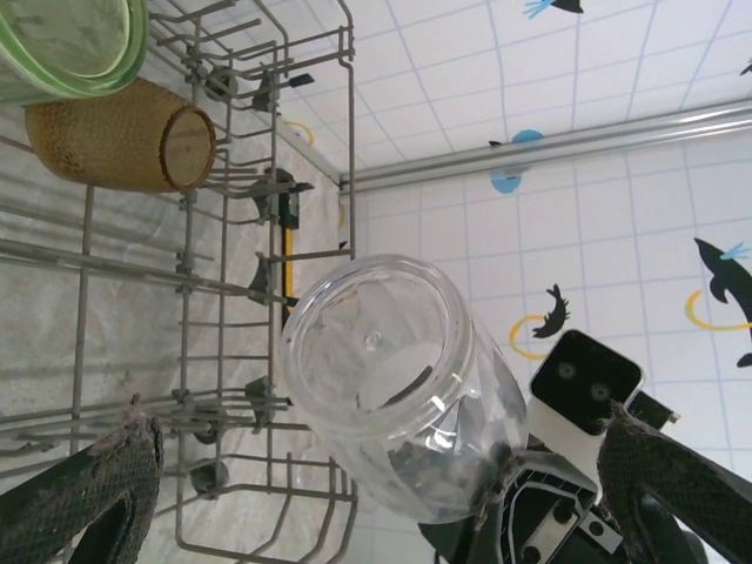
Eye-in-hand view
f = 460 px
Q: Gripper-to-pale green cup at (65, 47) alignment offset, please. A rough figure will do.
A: Left by 10 cm, then up by 7 cm.
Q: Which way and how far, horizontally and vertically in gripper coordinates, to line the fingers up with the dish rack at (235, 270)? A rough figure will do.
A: Left by 15 cm, then down by 14 cm.
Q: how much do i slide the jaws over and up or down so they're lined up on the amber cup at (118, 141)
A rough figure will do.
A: Left by 14 cm, then up by 3 cm.
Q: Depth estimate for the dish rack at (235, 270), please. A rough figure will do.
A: Approx. 49 cm.
